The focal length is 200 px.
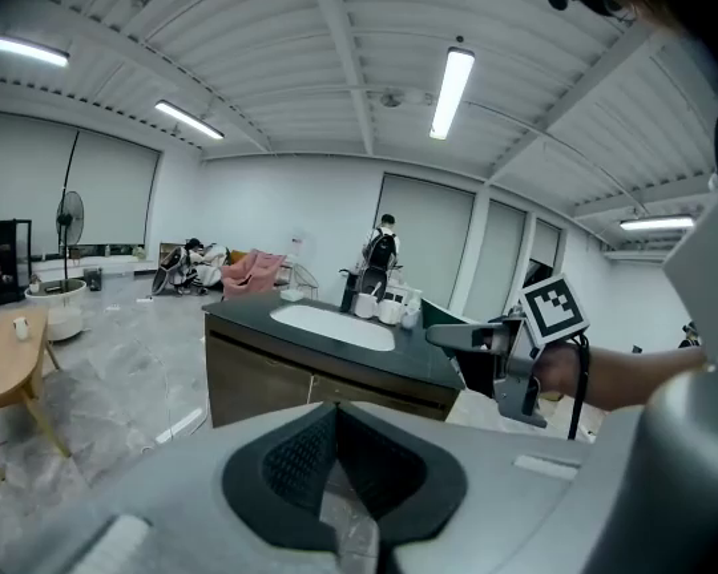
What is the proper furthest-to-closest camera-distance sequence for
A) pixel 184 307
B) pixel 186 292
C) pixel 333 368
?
pixel 186 292
pixel 184 307
pixel 333 368

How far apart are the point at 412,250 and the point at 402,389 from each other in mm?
3137

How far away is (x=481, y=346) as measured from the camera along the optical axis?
223 mm

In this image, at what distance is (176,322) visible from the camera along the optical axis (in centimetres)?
161.9

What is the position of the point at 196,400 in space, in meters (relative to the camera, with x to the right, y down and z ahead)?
(-0.986, 0.687, 0.869)

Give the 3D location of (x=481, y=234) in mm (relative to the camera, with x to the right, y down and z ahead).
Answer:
(2031, -886, 3084)

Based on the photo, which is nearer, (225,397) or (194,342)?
(225,397)

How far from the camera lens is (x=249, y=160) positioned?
336.3 centimetres

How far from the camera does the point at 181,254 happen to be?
2251 mm

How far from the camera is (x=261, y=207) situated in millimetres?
3403

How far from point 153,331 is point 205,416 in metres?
1.269

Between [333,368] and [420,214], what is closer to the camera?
[333,368]

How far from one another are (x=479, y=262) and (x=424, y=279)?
0.989m

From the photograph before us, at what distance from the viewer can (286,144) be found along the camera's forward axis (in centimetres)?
310.7

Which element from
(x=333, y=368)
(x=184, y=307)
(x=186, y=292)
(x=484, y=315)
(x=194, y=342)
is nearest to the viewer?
(x=333, y=368)

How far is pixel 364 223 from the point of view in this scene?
10.833 feet

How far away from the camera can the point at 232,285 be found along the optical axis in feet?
7.099

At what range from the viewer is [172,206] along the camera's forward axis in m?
3.027

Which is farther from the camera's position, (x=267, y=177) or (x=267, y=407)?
(x=267, y=177)

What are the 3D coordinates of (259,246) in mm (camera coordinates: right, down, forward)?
(-1828, -791, 3451)

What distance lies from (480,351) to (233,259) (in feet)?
13.478

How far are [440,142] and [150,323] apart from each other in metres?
4.276

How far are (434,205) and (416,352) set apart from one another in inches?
129.79
